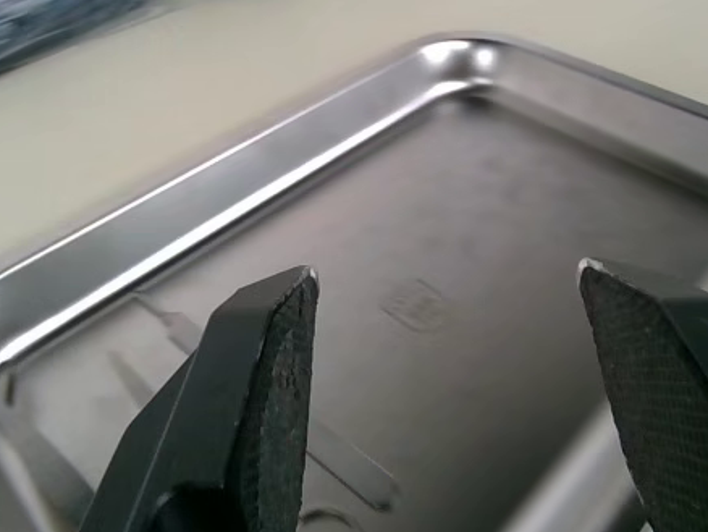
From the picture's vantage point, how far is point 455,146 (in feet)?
0.983

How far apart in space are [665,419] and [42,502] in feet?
0.557

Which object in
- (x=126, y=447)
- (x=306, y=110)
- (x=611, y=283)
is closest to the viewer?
(x=126, y=447)

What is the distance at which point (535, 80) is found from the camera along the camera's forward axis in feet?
1.014

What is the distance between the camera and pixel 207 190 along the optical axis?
10.47 inches

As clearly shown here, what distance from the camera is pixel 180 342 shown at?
234mm

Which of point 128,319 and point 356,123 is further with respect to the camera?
point 356,123

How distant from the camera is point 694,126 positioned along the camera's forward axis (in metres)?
0.262

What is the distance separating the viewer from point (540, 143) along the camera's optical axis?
0.295 metres

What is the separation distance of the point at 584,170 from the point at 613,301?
8.09 inches

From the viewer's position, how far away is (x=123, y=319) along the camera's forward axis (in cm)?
24.0

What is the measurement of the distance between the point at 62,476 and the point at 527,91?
0.842 feet

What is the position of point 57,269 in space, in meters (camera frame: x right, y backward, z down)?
(-0.108, -0.241, 0.001)

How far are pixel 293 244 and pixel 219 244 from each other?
0.030m

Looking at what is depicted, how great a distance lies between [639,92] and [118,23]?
0.355 m

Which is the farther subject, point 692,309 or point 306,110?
point 306,110

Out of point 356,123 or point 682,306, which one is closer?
point 682,306

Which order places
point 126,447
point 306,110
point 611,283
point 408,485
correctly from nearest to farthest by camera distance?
point 126,447
point 611,283
point 408,485
point 306,110

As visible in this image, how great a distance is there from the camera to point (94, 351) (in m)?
0.232

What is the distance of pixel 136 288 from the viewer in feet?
0.815

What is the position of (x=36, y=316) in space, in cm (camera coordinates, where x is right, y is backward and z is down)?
(-11.2, -23.4, 1.7)

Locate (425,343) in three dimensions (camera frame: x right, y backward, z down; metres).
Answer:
(0.024, -0.218, 0.026)
